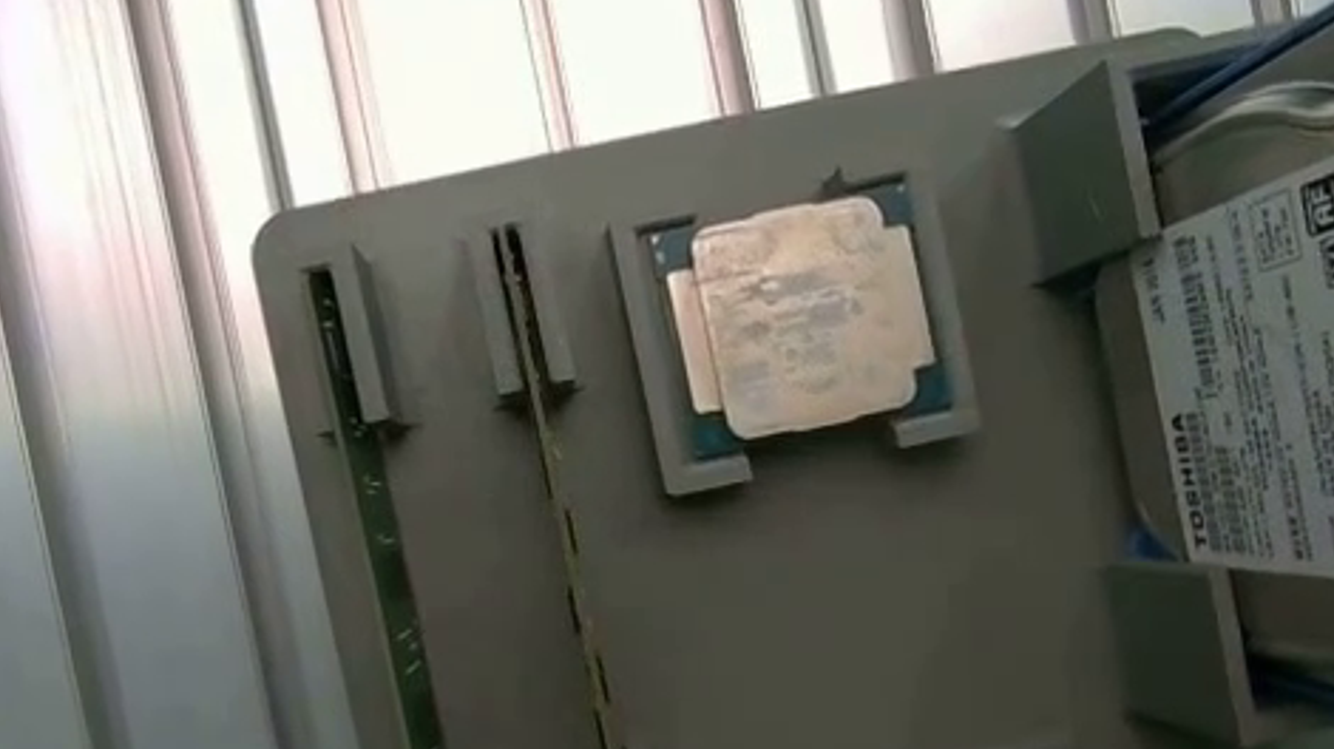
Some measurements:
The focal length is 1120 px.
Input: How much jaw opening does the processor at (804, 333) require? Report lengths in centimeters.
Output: 5.0 centimeters or so.
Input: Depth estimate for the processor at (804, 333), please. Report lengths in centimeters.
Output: The depth is 22.0 centimeters.
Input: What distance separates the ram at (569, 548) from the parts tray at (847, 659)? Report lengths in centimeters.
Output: Around 6.3 centimeters, point to point.
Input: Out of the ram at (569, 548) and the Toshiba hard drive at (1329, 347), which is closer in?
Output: the Toshiba hard drive
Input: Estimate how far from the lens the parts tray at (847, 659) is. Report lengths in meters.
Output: 0.234 meters from the camera.
